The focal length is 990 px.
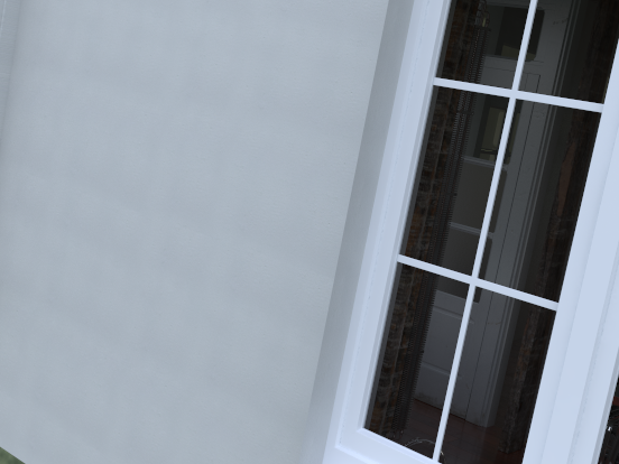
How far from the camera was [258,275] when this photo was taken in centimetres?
356

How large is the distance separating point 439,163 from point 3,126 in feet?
6.69

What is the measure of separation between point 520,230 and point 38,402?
10.2ft

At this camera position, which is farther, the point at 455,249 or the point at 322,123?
the point at 455,249

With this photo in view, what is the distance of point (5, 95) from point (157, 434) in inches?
69.4

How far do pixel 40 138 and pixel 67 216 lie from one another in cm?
41

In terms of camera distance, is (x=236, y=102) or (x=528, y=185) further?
(x=528, y=185)

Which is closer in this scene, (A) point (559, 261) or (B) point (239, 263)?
(B) point (239, 263)

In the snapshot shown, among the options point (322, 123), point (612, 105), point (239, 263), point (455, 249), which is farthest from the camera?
point (455, 249)

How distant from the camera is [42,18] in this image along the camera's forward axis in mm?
4377

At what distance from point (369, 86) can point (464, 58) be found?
1.52m

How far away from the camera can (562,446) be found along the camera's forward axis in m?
2.69

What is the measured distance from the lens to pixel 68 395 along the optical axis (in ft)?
13.9

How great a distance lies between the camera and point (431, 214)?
474 centimetres

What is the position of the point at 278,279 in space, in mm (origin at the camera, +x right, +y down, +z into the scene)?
(-109, 168, 3498)

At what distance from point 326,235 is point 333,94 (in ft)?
1.57

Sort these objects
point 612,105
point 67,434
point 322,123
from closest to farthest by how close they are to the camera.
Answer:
point 612,105 < point 322,123 < point 67,434

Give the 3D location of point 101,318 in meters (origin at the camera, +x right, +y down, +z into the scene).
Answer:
(-0.87, 0.36, 4.11)

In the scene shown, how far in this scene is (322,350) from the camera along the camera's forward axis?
10.0 feet

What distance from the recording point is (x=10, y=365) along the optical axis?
451cm

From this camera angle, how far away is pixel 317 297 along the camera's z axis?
339 cm

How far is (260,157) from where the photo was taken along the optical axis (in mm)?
3554

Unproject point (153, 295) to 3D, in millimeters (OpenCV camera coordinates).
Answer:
(-619, 250, 3906)
